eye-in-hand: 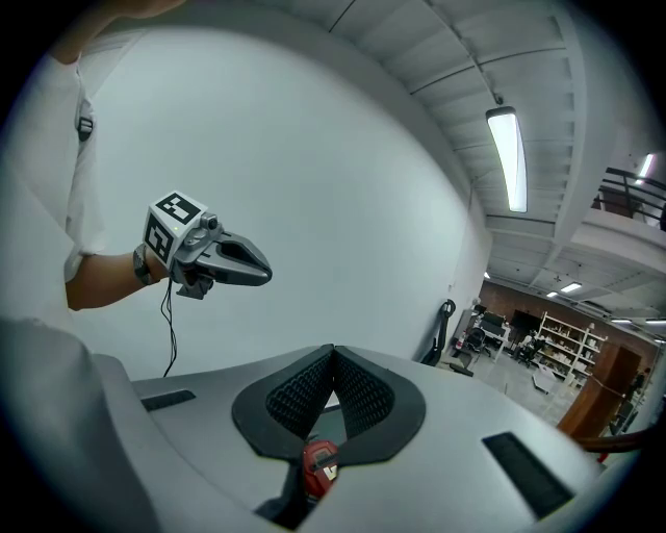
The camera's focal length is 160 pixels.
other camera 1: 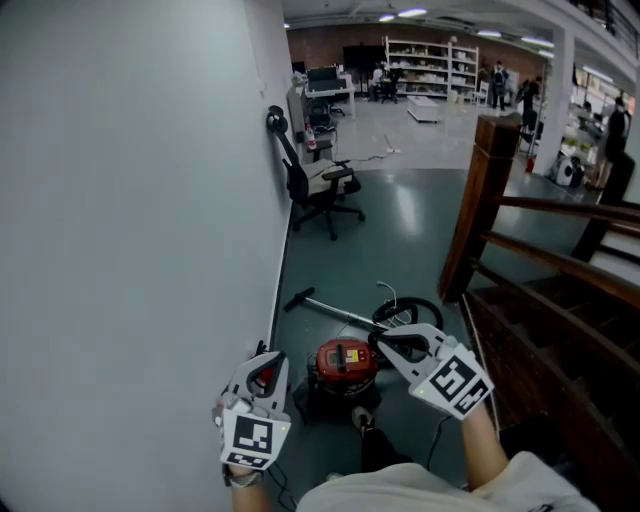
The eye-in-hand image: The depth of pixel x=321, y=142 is 58 cm.
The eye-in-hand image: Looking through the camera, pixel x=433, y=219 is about 107 cm away.
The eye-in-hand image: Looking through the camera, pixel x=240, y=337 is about 61 cm away.
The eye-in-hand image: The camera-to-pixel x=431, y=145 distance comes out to 91 cm.
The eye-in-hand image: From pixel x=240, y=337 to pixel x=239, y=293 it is 22 cm.
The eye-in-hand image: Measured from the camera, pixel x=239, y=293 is 58 cm away.
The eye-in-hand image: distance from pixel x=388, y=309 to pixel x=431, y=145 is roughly 129 cm
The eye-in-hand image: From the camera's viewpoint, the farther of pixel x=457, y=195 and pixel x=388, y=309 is pixel x=457, y=195.
